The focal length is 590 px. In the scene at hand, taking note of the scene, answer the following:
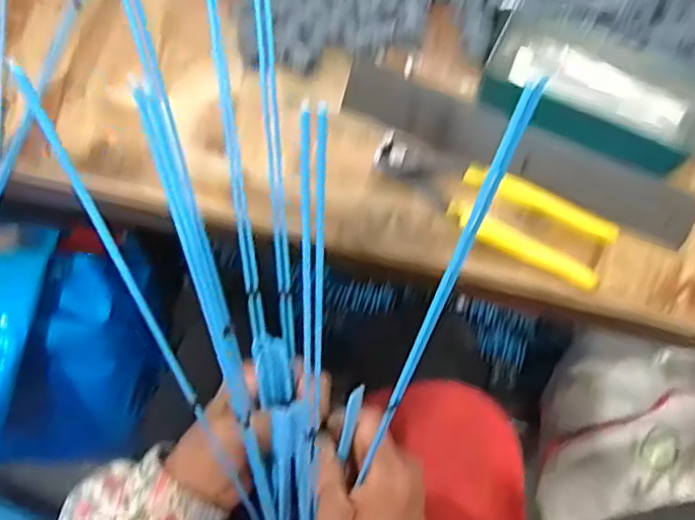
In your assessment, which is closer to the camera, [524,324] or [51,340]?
[51,340]

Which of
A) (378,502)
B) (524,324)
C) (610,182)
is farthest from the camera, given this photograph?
(524,324)

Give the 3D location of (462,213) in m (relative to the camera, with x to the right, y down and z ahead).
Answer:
(0.076, -0.031, 0.390)

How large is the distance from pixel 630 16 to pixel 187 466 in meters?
0.434

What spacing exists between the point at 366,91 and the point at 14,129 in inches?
9.72

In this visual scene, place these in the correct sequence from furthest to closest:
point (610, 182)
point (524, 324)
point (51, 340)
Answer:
point (524, 324)
point (51, 340)
point (610, 182)

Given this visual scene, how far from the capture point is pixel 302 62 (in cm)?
42.0

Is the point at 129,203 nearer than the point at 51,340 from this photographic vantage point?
Yes

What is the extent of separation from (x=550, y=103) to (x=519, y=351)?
2.097 ft

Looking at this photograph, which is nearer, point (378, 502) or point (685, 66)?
point (378, 502)

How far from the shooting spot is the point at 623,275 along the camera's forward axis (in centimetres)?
38.8

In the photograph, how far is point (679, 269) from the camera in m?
0.391

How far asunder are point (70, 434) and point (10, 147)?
516 mm

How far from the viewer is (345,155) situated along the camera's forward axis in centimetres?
41.4

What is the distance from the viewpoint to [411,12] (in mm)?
450

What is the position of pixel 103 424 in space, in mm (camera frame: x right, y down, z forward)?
(-330, 222, 796)

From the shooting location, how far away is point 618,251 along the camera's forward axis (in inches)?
15.59

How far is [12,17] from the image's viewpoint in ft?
1.456

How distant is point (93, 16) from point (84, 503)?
0.348 m

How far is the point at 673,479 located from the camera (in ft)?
1.988

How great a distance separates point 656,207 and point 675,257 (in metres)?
0.035

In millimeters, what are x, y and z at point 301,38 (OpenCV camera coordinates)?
(-34, -163, 432)

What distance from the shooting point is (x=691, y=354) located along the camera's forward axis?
2.056 ft
